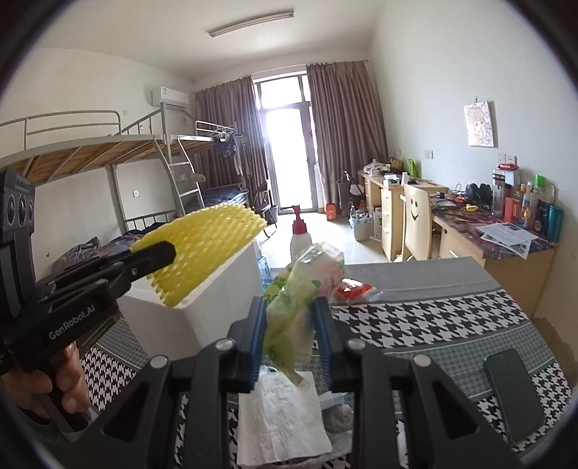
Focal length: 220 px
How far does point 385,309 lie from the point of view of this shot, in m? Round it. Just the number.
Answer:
0.4
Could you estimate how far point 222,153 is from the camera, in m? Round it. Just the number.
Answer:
2.7
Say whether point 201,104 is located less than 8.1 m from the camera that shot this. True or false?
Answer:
True.
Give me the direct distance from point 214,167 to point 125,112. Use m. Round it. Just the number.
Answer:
2.0
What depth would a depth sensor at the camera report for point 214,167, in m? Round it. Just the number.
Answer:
3.7
